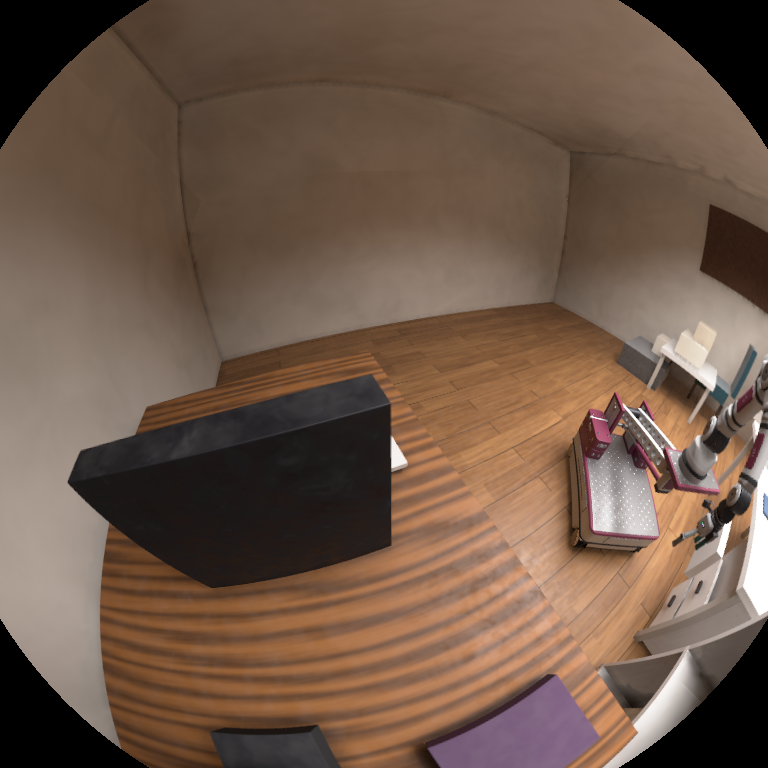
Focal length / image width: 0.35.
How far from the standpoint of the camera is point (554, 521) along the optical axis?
119.4 cm

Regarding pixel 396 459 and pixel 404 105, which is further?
pixel 404 105

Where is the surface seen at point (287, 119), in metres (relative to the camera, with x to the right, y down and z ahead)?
(-0.904, -2.477, 1.555)

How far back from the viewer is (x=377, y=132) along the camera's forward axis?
1915 millimetres

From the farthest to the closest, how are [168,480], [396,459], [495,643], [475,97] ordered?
[475,97] → [396,459] → [495,643] → [168,480]

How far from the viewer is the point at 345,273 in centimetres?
273.4

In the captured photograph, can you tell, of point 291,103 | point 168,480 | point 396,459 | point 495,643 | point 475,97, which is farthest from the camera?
point 475,97

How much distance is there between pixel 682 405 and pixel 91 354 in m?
4.903

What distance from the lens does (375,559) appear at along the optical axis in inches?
19.69

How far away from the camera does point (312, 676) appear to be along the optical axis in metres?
0.279

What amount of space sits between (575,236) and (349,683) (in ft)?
17.670

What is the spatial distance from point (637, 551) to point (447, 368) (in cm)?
214.1

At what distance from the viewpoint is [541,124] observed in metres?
1.929

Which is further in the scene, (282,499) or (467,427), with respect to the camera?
(467,427)

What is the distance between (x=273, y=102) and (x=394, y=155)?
138.2 cm

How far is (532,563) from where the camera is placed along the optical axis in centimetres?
102.4

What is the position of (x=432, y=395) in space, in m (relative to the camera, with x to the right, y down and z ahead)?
(0.389, 0.092, 2.150)

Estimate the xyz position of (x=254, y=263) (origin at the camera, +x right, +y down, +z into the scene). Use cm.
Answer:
(-128.4, -119.5, 229.7)

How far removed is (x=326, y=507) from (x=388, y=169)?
9.979ft

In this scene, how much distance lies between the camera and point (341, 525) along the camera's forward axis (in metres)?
0.389

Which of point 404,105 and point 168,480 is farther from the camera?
point 404,105

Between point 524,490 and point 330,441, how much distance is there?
5.077 ft

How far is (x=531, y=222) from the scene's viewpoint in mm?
3144
